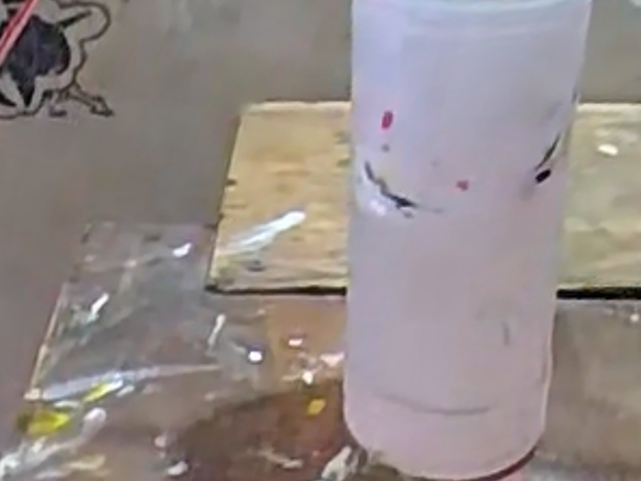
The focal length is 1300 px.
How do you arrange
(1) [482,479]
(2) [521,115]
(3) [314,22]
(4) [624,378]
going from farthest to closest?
(3) [314,22], (4) [624,378], (1) [482,479], (2) [521,115]

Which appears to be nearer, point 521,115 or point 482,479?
point 521,115

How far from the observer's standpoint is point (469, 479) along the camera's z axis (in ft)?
1.66

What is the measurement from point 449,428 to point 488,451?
0.073 feet

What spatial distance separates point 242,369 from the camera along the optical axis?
56.8 centimetres

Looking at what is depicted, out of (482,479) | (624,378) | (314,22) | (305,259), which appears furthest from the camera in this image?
(314,22)

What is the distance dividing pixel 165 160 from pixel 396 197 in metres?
0.46

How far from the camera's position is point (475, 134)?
1.393 feet

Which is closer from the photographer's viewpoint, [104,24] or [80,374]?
[80,374]

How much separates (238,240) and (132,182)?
26.3 centimetres

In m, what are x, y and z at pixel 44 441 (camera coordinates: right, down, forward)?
(-0.113, 0.082, 0.529)

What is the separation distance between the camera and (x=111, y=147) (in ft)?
2.90

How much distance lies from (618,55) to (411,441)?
0.37 m

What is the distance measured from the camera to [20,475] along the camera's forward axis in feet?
1.67

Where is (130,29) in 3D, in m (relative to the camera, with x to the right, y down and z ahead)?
(-0.118, -0.132, 0.810)

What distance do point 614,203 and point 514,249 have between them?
0.24m

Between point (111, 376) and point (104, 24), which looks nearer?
point (111, 376)

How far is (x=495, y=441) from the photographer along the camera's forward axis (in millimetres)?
500

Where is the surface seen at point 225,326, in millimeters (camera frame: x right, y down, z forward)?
(-44, 40, 597)

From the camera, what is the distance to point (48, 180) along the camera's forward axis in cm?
90.4

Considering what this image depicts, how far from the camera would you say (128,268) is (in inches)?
25.20

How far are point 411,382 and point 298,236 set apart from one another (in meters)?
0.18

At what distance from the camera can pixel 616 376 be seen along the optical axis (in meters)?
0.56
